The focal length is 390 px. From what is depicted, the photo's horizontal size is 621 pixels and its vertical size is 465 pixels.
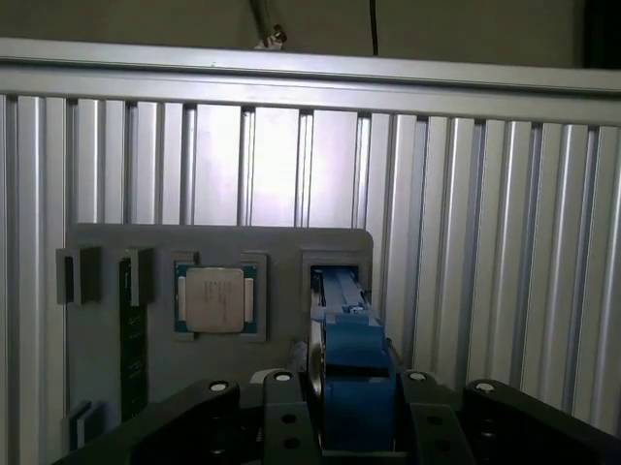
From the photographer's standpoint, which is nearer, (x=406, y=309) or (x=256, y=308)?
(x=256, y=308)

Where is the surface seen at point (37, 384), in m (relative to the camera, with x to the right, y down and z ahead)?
(-0.192, 0.103, 0.266)

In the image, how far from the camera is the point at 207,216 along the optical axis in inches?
10.16

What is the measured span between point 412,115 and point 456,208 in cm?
7.0

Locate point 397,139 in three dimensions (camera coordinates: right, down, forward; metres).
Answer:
(0.058, -0.066, 0.258)

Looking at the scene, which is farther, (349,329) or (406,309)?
(406,309)

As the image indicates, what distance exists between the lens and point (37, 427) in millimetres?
268

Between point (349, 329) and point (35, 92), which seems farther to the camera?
point (35, 92)

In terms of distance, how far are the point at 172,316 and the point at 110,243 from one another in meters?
0.062

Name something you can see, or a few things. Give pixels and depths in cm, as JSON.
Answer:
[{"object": "memory stick", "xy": [129, 330], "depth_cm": 23.8}, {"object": "disk", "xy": [351, 334], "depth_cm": 12.5}, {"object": "square silver chip", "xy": [218, 299], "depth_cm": 24.0}]

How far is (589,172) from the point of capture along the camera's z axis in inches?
10.44

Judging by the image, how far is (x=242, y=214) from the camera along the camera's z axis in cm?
25.9

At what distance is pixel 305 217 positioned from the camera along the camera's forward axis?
0.855 ft

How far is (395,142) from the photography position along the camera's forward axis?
0.259 meters

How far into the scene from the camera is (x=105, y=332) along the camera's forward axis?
0.255 meters

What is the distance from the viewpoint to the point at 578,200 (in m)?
0.265

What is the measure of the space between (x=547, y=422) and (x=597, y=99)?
26.1 cm

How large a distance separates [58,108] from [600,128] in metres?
0.367
